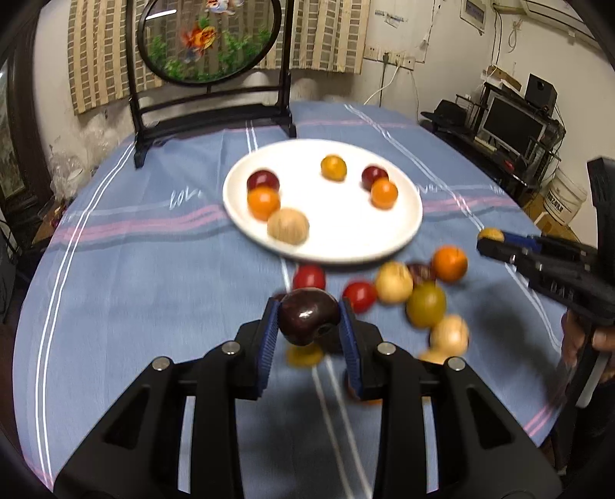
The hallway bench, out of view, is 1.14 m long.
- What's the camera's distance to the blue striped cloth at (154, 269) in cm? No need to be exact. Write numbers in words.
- Twenty-two centimetres.
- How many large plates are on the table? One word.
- One
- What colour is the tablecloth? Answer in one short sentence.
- The tablecloth is blue with white and pink stripes.
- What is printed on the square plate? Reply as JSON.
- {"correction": "The plate is round, not square, and it looks plain white with no print visible."}
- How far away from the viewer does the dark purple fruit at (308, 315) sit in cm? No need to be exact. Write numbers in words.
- Eleven centimetres.
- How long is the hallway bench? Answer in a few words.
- 1.14 m long
